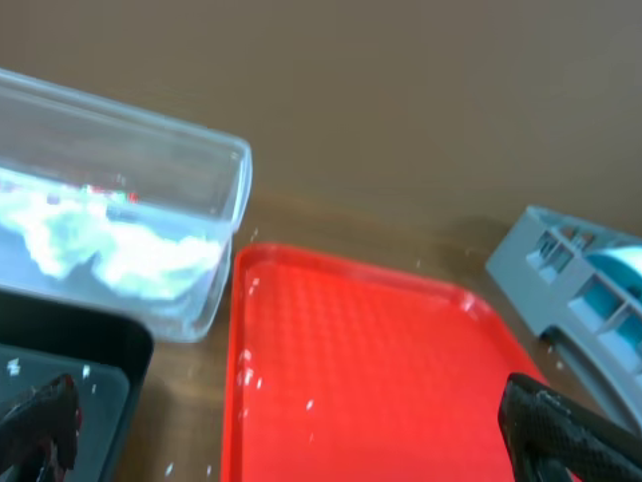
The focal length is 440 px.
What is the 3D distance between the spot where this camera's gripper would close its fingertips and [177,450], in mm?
197

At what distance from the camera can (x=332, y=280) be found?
46.6cm

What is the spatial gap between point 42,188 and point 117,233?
5.2 cm

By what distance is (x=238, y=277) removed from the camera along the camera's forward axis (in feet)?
1.287

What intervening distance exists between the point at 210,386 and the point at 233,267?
13.2 centimetres

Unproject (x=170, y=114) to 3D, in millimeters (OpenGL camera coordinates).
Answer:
(-197, 165, -555)

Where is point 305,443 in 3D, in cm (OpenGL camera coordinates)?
(-1.0, -13.3, -28.4)

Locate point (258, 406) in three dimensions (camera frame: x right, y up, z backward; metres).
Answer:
(-0.043, -0.114, -0.296)

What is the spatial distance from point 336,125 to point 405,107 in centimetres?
9.4

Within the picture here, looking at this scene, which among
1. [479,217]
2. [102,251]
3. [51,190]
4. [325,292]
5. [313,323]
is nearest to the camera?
[51,190]

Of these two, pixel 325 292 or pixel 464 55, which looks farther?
pixel 464 55

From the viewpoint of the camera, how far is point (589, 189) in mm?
672

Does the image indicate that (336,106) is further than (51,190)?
Yes

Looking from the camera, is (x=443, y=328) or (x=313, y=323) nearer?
(x=313, y=323)

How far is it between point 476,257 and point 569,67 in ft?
0.907

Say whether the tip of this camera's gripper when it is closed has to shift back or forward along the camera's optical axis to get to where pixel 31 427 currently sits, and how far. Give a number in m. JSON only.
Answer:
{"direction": "back", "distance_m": 0.020}

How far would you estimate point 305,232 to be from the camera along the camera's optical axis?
544mm

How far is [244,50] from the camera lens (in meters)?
0.526

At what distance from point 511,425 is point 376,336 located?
12.64 inches

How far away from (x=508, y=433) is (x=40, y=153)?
46.7 centimetres

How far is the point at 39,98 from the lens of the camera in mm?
386

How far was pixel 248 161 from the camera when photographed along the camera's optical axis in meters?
0.388

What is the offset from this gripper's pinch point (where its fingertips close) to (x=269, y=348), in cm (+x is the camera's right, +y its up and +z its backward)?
(-3.5, -5.3, -25.2)

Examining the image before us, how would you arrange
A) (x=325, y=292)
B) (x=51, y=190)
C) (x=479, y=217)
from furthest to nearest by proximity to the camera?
(x=479, y=217) > (x=325, y=292) > (x=51, y=190)

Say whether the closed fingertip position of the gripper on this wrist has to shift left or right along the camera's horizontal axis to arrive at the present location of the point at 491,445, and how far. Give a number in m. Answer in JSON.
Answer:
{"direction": "right", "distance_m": 0.139}

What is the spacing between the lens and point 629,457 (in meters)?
0.064

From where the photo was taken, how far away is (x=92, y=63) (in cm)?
51.5
